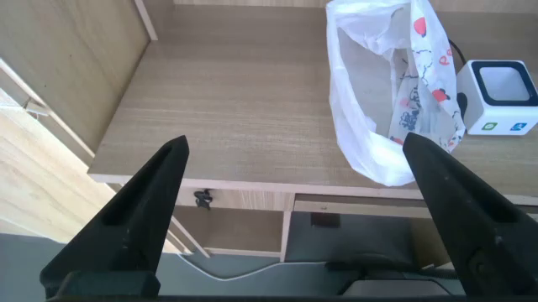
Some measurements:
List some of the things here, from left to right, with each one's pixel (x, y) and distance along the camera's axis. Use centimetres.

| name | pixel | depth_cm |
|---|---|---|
| white plastic bag | [393, 74] | 52.4 |
| white cube device | [502, 97] | 43.0 |

